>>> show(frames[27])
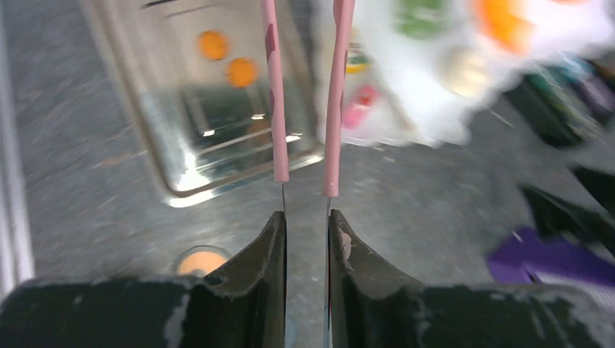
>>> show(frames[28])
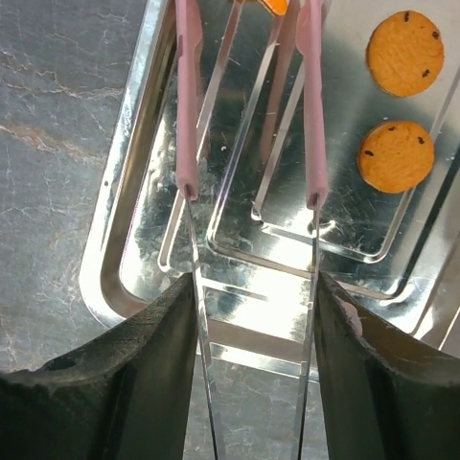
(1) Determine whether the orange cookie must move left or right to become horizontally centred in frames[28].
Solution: left
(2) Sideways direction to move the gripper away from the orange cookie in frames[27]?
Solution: right
